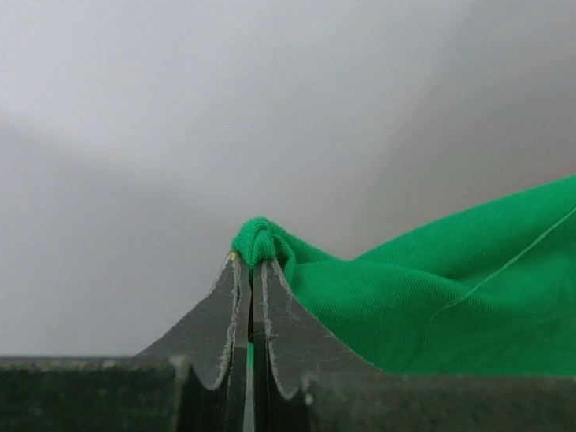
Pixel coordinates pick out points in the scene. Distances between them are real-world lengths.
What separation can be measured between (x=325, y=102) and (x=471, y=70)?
175 mm

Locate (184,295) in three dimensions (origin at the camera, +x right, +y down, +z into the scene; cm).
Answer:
(-12.8, 9.8, 62.6)

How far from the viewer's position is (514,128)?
649mm

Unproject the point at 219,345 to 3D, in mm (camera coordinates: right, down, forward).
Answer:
(-11, 21, 82)

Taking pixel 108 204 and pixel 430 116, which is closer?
pixel 108 204

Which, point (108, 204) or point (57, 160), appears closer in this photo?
point (57, 160)

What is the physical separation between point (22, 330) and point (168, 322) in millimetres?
171

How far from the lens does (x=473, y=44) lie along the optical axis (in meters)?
0.558

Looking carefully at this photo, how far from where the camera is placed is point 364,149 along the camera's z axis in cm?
58.9

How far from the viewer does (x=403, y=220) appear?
67.7 centimetres

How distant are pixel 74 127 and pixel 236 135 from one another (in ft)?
0.520

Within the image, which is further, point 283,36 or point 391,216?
point 391,216

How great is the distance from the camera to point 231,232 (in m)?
0.593

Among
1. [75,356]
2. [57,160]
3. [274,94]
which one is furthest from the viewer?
[75,356]

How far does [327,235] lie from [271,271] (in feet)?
1.717

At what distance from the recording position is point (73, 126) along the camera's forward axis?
1.508 feet

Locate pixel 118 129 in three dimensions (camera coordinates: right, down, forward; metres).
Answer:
(-0.162, -0.083, 0.476)

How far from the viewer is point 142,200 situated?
1.736ft

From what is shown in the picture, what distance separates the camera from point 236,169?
547 millimetres

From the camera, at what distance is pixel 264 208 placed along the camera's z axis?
589 mm

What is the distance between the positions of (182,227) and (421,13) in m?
0.335

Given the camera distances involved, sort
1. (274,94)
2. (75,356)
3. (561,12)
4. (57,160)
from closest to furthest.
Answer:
(57,160) < (274,94) < (561,12) < (75,356)

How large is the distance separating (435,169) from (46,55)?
0.455 metres
